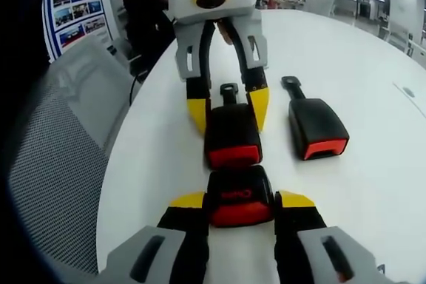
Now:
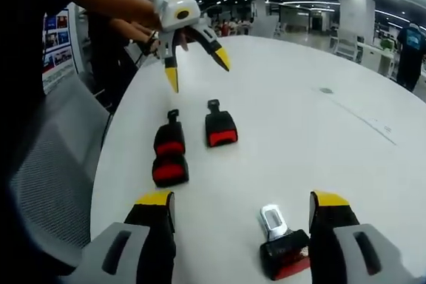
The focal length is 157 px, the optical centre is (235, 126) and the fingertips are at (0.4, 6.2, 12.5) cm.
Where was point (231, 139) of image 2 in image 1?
[334, 151]
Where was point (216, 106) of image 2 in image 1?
[296, 87]
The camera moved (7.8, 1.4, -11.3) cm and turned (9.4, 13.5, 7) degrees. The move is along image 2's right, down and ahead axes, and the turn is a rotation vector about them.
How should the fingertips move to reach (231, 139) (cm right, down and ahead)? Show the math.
Same point in image 1: (334, 151)
Lens distortion: too large to triangulate
Estimated depth ≈ 26.2 cm
Right of the camera = (x − centre x) × depth ÷ focal length = (231 − 235) × 26.2 ÷ 157 = -0.7 cm
Down from the camera = (y − centre y) × depth ÷ focal length = (139 − 126) × 26.2 ÷ 157 = 2.2 cm
Offset = (right, down, depth) − fingertips = (-0.7, 2.2, 26.2) − (0.4, 6.2, 12.5) = (-1.1, -4.0, 13.7) cm
Is that point where the fingertips would close? no
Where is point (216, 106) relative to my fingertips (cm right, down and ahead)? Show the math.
Same point in image 1: (296, 87)
Lens distortion: too large to triangulate
Estimated depth ≈ 36.1 cm
Right of the camera ≈ -4.5 cm
Down from the camera ≈ -4.5 cm
Offset = (right, down, depth) − fingertips = (-4.5, -4.5, 36.1) − (0.4, 6.2, 12.5) = (-4.9, -10.7, 23.6) cm
Is that point where the fingertips would close? no
